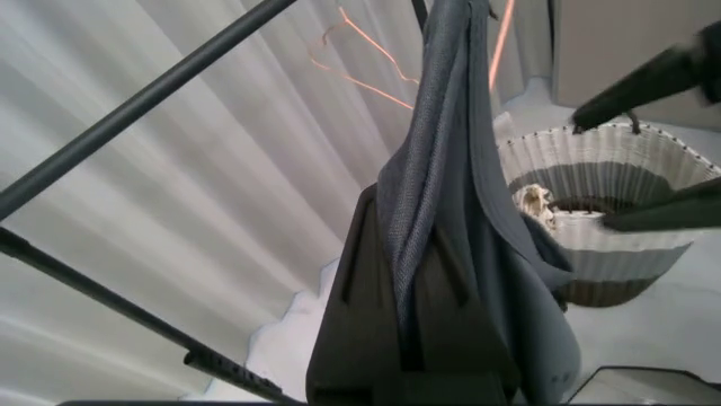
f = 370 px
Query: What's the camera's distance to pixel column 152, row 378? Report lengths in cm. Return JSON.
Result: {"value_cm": 136.1}
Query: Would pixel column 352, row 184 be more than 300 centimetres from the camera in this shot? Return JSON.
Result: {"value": false}
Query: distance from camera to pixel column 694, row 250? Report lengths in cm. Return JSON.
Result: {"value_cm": 105.6}
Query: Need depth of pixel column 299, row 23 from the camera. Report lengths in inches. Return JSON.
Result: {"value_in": 43.3}
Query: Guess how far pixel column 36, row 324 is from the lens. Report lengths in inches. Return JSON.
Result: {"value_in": 41.5}
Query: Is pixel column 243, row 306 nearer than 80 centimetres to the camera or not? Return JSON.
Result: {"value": false}
